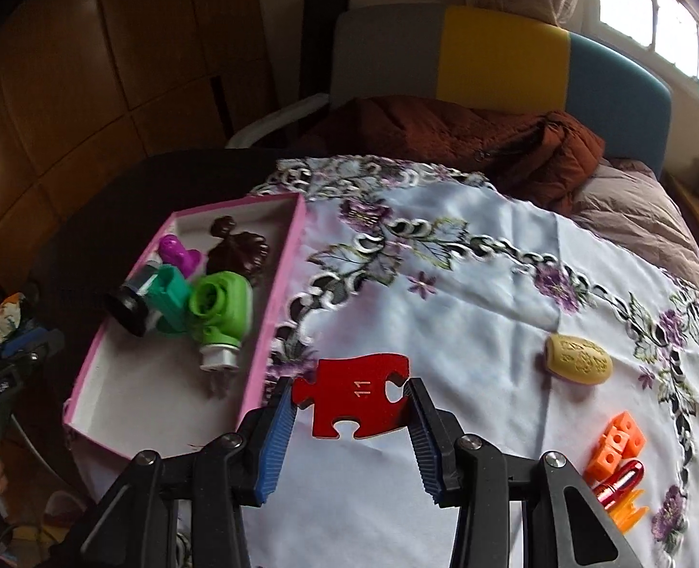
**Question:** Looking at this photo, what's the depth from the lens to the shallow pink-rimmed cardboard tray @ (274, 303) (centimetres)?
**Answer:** The camera is 23.1 centimetres from the shallow pink-rimmed cardboard tray @ (274, 303).

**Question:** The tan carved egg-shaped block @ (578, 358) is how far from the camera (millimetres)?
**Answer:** Roughly 178 millimetres.

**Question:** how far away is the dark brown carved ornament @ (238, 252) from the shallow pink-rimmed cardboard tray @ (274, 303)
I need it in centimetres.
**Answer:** approx 6.3 centimetres

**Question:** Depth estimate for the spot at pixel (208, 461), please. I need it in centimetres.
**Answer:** That's 6.3 centimetres.

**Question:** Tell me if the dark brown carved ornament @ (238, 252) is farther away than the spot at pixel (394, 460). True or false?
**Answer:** true

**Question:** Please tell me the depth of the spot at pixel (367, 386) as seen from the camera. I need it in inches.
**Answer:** 4.3 inches.

